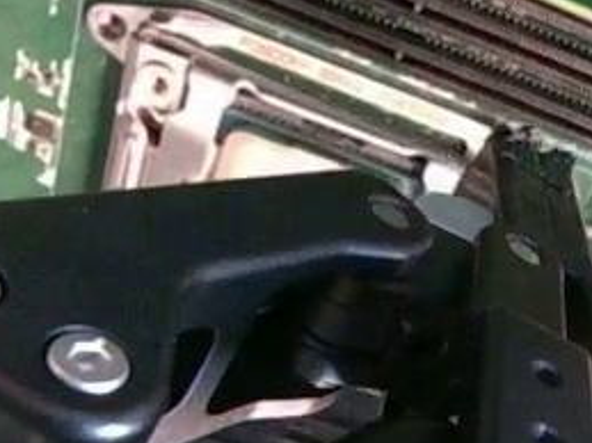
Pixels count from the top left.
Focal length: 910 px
**Question:** Estimate the distance between the camera and the spot at x=549, y=380. [metres] Round it. Format: JSON
**Answer:** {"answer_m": 0.09}

**Question:** Which is nearest the camera out of the spot at x=364, y=343 and the spot at x=236, y=26? Format: JSON
**Answer:** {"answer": "spot at x=364, y=343"}

**Question:** How far away from the viewer does the spot at x=332, y=28 sit? [metres] Round it. Format: JSON
**Answer:** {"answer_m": 0.17}

**Question:** Is distance camera to the spot at x=296, y=368 smaller than 0.07 m? Format: JSON
**Answer:** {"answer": false}

**Question:** The spot at x=261, y=69 — depth? [metres] Round it. Format: JSON
**Answer:** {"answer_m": 0.18}

**Question:** Distance of the spot at x=236, y=309 from the lens? [metres] Round it. Format: JSON
**Answer:** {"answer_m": 0.10}

